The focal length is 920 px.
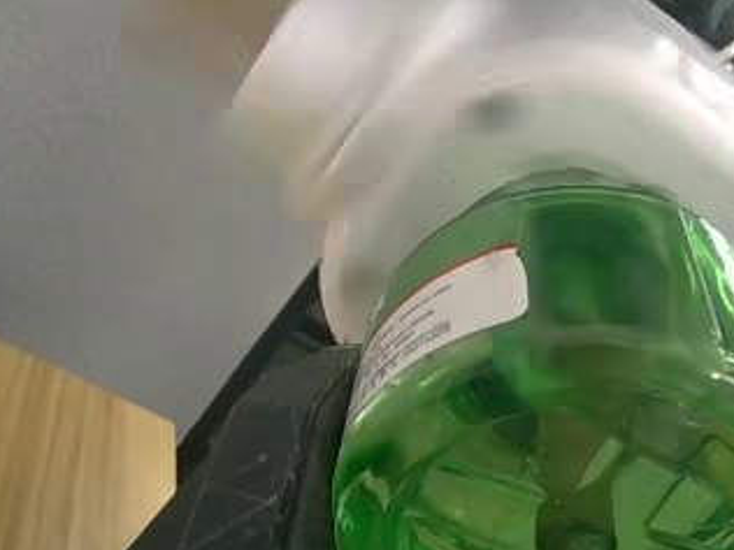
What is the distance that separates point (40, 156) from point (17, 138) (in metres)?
0.020

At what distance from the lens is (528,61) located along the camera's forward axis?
0.342ft

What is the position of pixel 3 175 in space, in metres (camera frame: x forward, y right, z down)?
(0.672, -0.247, -0.069)

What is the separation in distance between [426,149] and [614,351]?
4.5 cm

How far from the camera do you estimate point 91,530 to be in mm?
429

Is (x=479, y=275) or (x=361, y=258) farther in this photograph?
(x=361, y=258)

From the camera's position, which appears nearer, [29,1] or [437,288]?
[437,288]

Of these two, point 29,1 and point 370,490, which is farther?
point 29,1

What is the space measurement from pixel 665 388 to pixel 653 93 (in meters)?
0.045

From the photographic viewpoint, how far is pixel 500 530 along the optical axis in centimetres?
7.7

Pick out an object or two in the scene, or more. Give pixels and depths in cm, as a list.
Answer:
- heater [514,87]: 10.3 cm

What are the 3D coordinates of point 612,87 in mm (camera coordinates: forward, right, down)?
(101, 27, -21)

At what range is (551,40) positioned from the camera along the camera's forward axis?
4.16 inches

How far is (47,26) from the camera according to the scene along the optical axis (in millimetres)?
632

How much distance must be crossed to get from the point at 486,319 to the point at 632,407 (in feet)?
0.044

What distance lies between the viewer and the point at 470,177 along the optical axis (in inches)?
4.14

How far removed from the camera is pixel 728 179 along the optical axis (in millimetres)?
102

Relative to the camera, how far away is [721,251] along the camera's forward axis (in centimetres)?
8.5
